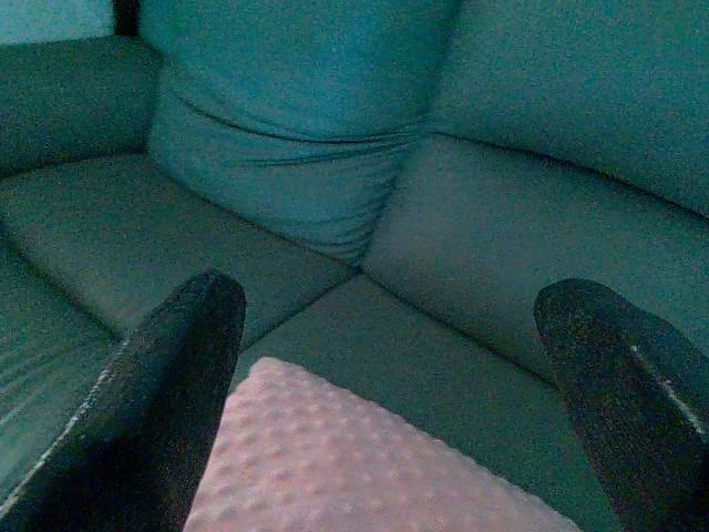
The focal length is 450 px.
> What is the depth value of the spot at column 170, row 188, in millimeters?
794 millimeters
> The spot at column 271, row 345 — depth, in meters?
0.561 meters
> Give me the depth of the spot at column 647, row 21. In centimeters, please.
42.3 centimeters
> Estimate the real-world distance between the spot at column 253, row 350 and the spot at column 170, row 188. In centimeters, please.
39.7 centimeters
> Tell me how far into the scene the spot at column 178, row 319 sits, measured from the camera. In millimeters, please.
75 millimeters
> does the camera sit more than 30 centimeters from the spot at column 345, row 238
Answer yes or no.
yes
